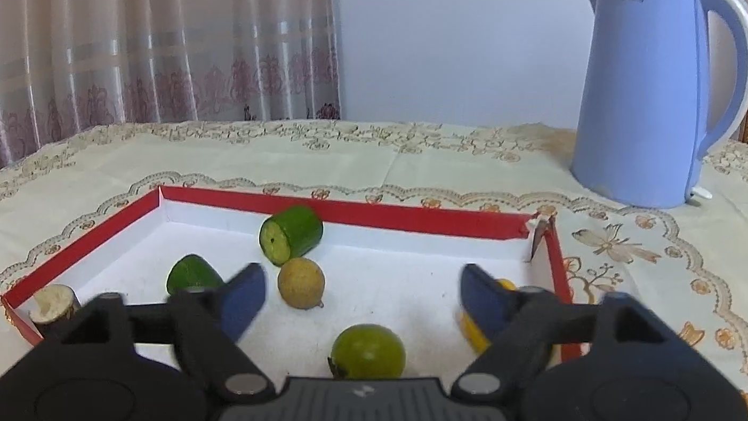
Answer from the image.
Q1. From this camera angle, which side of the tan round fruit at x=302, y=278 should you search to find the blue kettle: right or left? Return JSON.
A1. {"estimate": "right"}

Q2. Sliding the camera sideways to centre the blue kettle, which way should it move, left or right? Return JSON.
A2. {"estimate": "right"}

